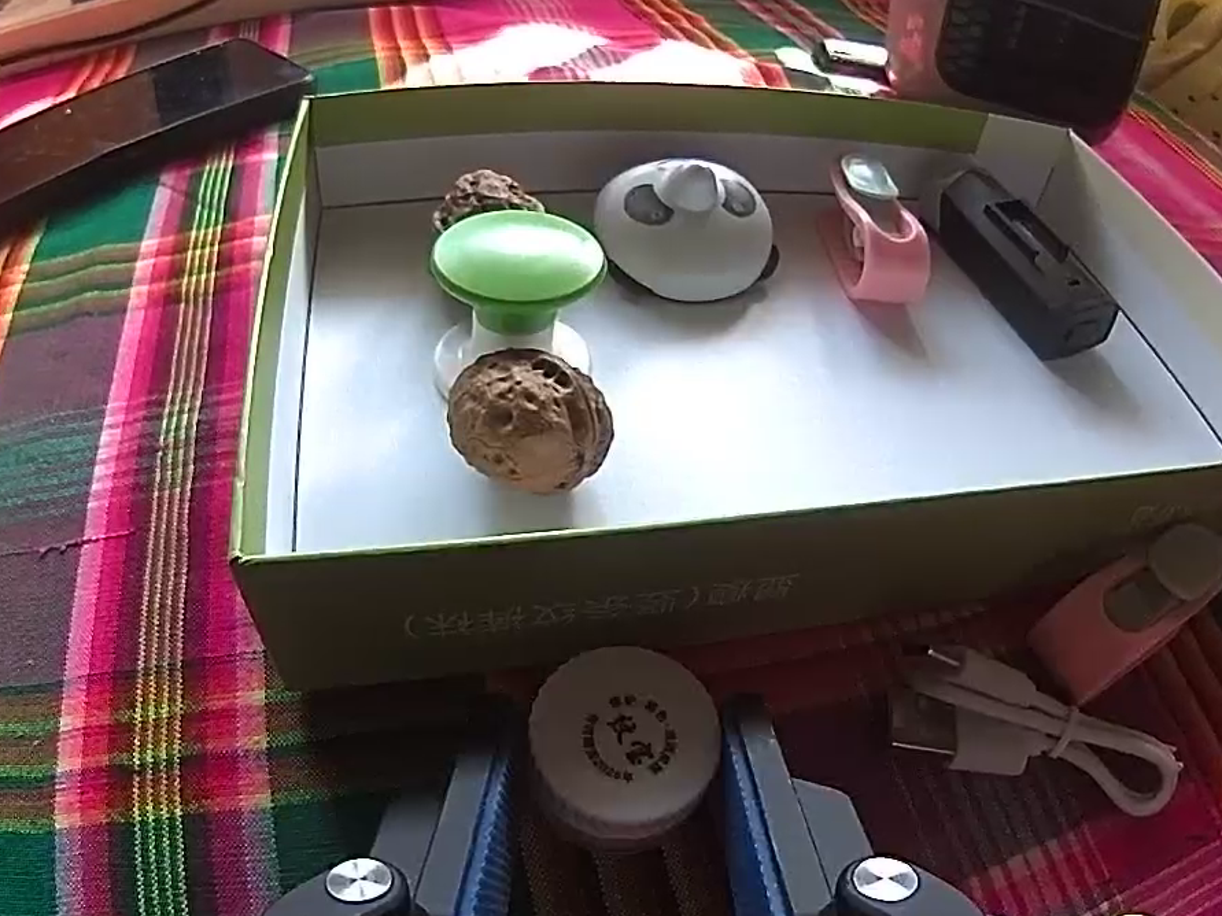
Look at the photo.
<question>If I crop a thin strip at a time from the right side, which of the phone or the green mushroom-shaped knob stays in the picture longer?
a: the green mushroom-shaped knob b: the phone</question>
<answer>b</answer>
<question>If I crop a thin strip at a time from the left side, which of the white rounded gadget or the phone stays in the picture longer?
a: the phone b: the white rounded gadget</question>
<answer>b</answer>
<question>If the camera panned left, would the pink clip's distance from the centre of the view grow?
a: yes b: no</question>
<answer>a</answer>
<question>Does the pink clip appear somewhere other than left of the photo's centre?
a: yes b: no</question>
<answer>a</answer>
